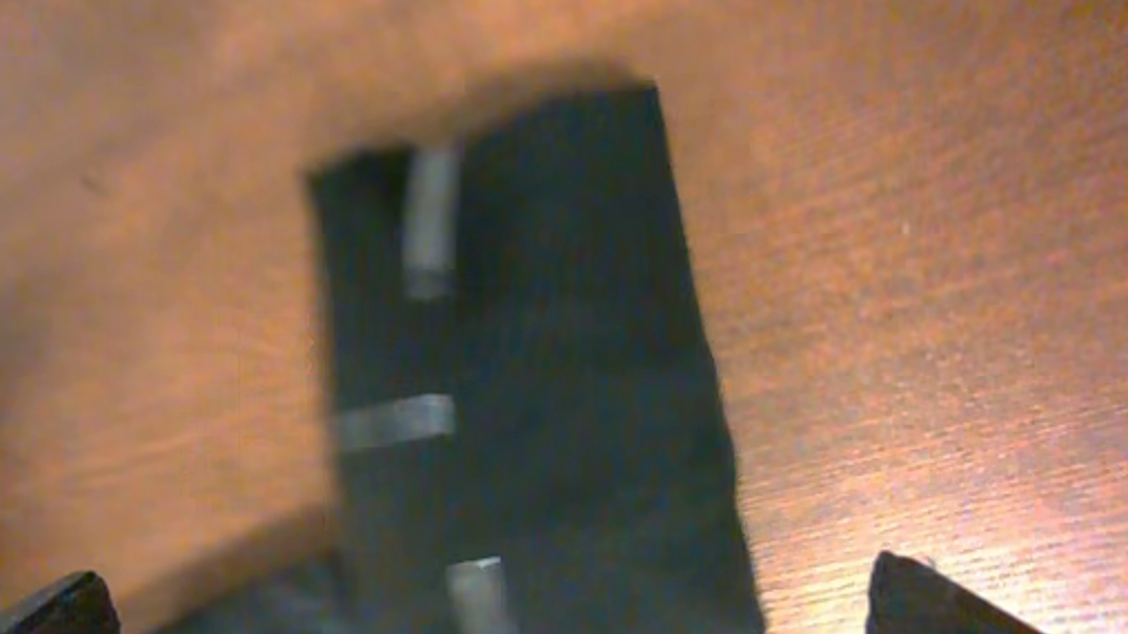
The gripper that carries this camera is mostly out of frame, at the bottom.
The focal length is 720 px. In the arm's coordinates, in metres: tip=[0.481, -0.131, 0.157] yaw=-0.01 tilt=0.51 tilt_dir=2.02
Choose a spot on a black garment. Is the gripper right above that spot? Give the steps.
Black garment: pixel (577, 483)
Where the gripper would land: (558, 479)
Error right in the image ≈ 0.005 m
Error up in the image ≈ -0.001 m
Image right, in the arm's axes = (cos(yaw), sin(yaw)) = (cos(-0.01), sin(-0.01)) = (1.000, -0.010)
Image up, in the arm's axes = (-sin(yaw), cos(yaw)) = (0.010, 1.000)
Move = error right × image right + error up × image up = 0.005 × (1.000, -0.010) + (-0.001) × (0.010, 1.000) = (0.005, -0.001) m
New position = tip + move = (0.481, -0.131) + (0.005, -0.001) = (0.486, -0.132) m
Distance to move = √(0.005² + (-0.001)²) = 0.005 m
Lined up (within 0.02 m)? 0.005 < 0.02, so yes
